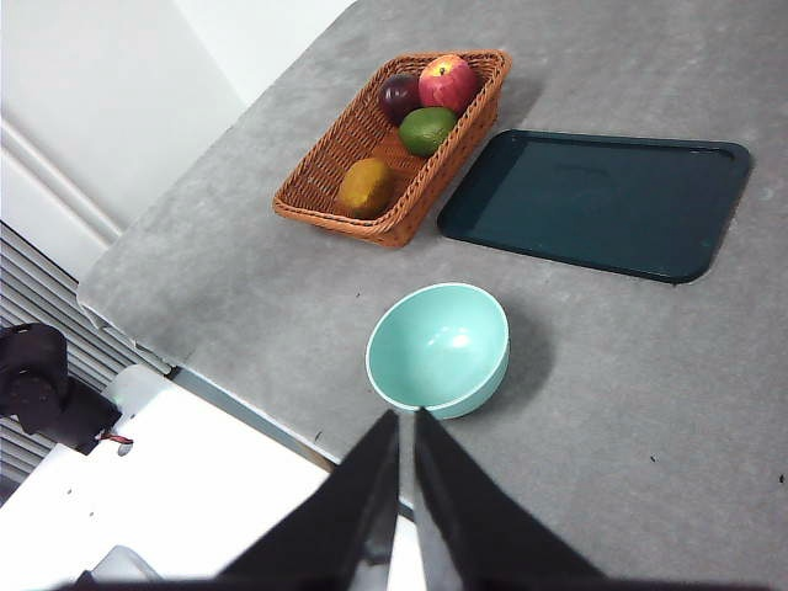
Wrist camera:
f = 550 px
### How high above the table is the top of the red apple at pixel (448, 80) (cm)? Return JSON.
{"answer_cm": 8.2}

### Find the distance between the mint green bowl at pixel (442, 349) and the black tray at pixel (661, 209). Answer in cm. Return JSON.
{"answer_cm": 23.2}

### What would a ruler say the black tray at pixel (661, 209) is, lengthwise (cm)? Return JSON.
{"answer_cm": 26.9}

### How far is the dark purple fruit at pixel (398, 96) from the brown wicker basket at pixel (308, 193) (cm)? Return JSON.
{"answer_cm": 16.0}

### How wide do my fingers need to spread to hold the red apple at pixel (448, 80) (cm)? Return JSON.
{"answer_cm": 6.8}

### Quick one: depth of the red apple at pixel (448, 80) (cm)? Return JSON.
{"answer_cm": 63.0}

